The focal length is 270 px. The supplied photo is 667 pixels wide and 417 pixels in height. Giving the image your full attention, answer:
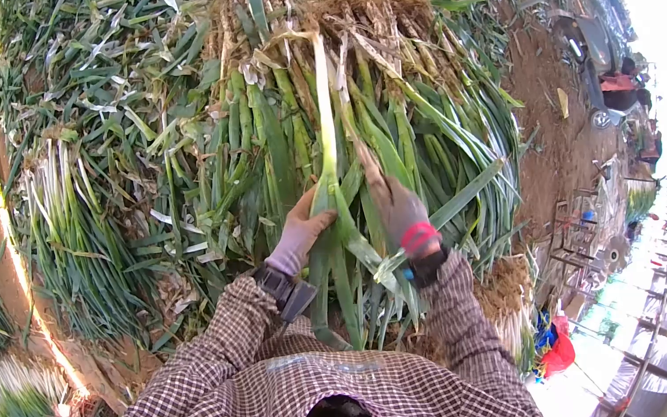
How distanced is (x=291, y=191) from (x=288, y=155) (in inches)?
3.09

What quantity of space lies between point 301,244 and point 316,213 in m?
0.063

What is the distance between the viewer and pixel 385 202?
0.443 metres

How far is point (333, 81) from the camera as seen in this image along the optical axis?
23.17 inches

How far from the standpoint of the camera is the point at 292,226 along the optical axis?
0.432 m

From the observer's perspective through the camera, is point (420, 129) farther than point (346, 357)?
Yes

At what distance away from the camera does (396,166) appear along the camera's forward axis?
0.559 m

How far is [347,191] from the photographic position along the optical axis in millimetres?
591

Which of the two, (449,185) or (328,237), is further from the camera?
(449,185)

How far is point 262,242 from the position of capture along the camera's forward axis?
65.2 centimetres

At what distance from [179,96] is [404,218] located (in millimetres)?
890

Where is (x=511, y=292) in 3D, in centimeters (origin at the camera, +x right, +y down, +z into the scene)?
(107.6, 50.1, 131.6)

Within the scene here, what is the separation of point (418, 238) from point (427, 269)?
0.051 meters

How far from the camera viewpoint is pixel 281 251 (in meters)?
0.407

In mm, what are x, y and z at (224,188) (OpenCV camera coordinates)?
(-259, -48, 614)

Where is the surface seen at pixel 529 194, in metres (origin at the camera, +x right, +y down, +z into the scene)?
(1.487, -0.098, 1.660)

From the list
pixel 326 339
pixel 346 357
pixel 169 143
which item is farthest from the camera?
pixel 169 143

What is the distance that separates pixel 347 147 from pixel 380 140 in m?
0.074

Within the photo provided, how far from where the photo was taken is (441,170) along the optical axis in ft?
2.206

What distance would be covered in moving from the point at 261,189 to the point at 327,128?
216mm

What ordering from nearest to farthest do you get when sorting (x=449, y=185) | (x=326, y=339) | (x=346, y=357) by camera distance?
(x=346, y=357) → (x=326, y=339) → (x=449, y=185)

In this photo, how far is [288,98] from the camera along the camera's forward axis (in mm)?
576

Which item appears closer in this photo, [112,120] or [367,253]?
[367,253]
